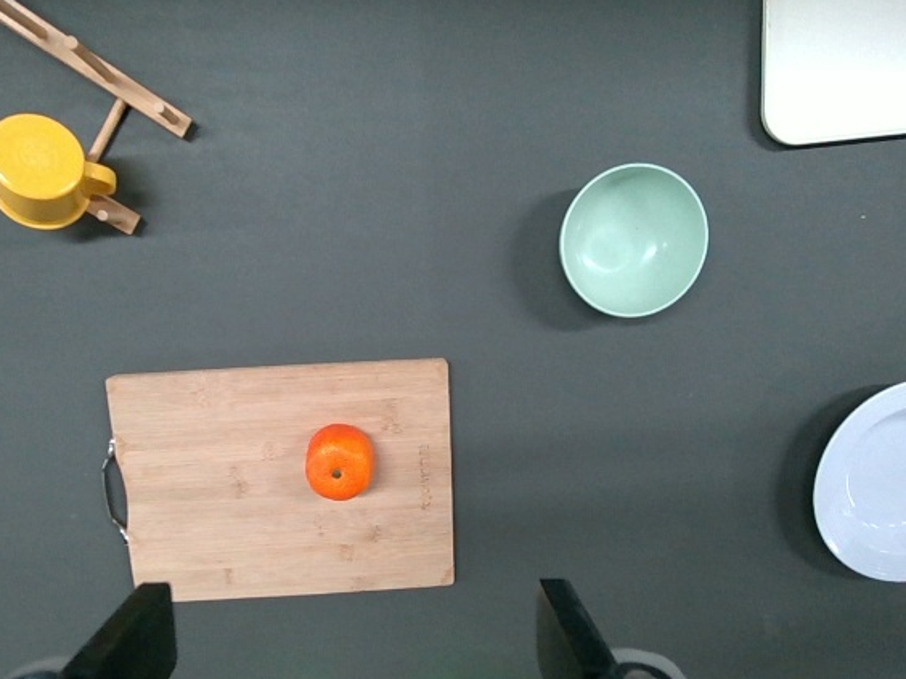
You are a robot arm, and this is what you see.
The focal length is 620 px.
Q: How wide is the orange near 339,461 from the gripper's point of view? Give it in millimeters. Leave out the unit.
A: 63
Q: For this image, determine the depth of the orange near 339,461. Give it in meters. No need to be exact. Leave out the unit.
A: 0.56
